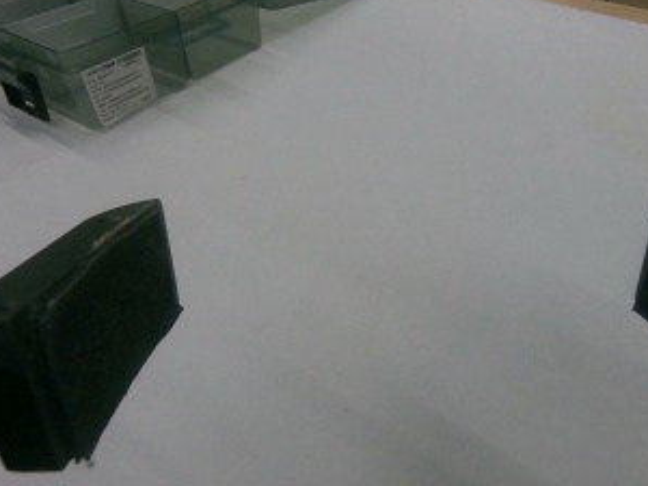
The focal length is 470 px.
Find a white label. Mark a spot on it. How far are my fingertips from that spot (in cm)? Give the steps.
Where the fingertips would meet: at (410, 254), depth ≈ 11.2 cm
White label: at (117, 81), depth ≈ 22.8 cm
Forward = object depth - fingertip depth = 22.8 - 11.2 = 11.6 cm
Right of the fingertips ≈ -13.3 cm
Down from the fingertips ≈ -7.8 cm
Straight-line distance = √(forward² + right² + down²) = √(11.6² + (-13.3)² + (-7.8)²) = 19.3 cm
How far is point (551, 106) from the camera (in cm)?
26.5
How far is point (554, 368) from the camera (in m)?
0.150
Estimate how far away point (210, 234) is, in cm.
18.8
